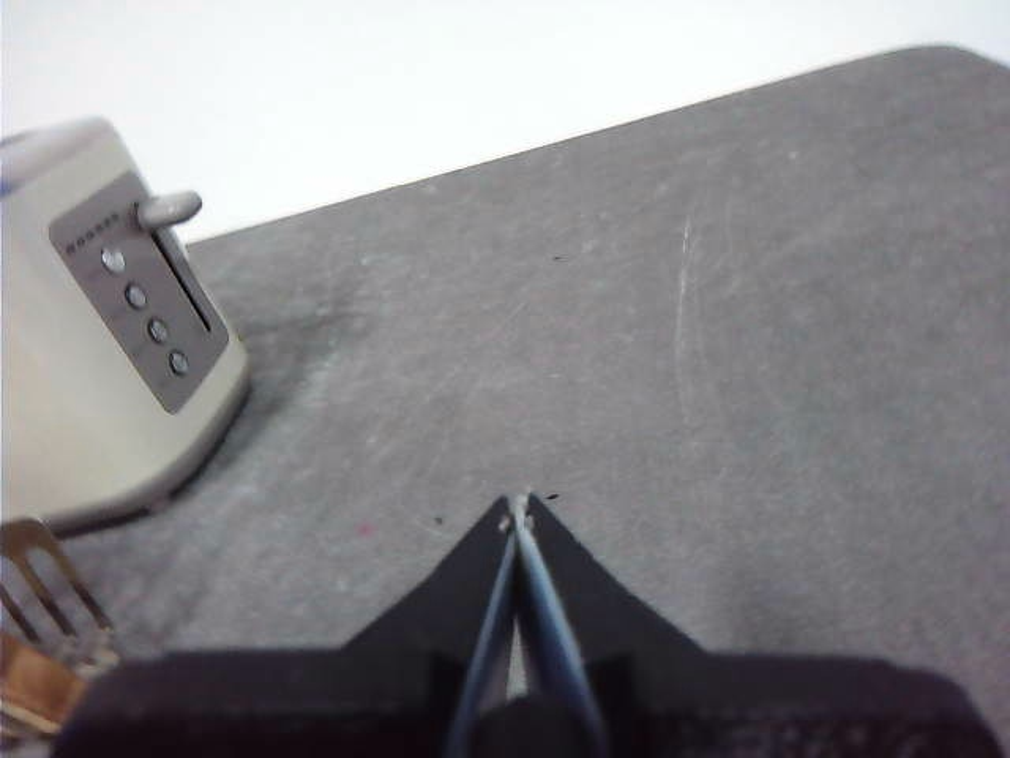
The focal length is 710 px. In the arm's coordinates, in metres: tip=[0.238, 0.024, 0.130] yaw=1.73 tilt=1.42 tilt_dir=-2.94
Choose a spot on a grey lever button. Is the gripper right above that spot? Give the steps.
Grey lever button: pixel (171, 207)
Spot straight below the gripper: below the image
Offset right in the image ≈ -0.180 m
Offset up in the image ≈ 0.274 m
Image right, in the arm's axes = (cos(yaw), sin(yaw)) = (cos(1.73), sin(1.73)) = (-0.159, 0.987)
Image up, in the arm's axes = (-sin(yaw), cos(yaw)) = (-0.987, -0.159)
Move = offset right * image right + offset up * image up = -0.180 * (-0.159, 0.987) + 0.274 * (-0.987, -0.159) = (-0.242, -0.221) m
Target = tip + move = (0.238, 0.024) + (-0.242, -0.221) = (-0.004, -0.197) m
Length of the move = sqrt((-0.242)^2 + (-0.221)^2) = 0.328 m
Lined up (within 0.02 m)? 0.328 >= 0.02, so no
